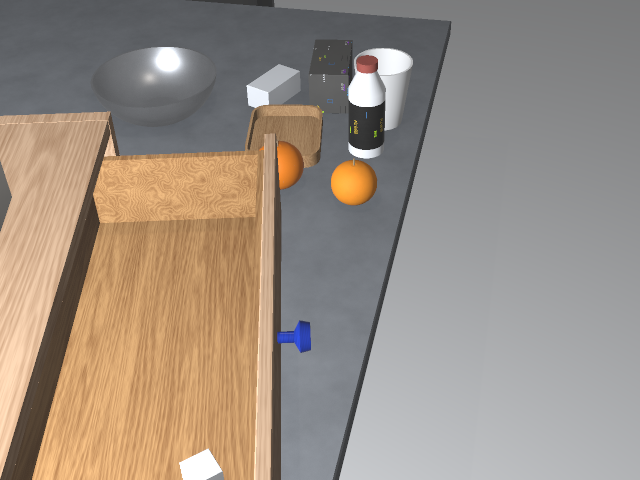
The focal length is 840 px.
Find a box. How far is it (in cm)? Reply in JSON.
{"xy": [274, 87], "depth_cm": 134.7}
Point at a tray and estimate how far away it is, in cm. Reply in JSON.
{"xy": [288, 128], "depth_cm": 131.8}
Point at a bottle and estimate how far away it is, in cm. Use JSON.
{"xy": [366, 110], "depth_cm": 120.2}
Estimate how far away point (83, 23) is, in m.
1.631
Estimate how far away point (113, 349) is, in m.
0.779
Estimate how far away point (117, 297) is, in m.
0.832
